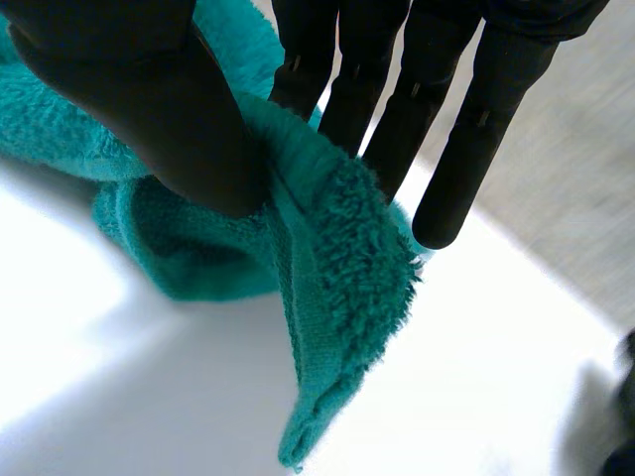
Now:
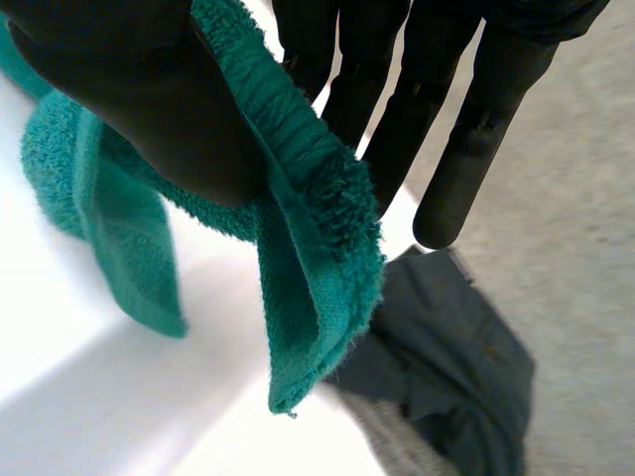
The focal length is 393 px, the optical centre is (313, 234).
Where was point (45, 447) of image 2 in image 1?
out of view
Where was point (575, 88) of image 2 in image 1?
out of view
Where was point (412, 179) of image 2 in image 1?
[543, 235]
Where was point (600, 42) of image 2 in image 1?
out of view
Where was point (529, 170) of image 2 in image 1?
out of view
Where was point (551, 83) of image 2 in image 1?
out of view
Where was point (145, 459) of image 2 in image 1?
out of view
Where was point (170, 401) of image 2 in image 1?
out of view
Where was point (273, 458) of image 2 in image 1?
out of view
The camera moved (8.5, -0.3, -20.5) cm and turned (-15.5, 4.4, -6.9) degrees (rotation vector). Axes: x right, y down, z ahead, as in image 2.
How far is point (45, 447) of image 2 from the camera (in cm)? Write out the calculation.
Same point in image 1: out of view, so can't triangulate
Estimated depth ≈ 25.0 cm
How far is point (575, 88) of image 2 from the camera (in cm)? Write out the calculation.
Same point in image 1: out of view, so can't triangulate
Estimated depth ≈ 53.2 cm
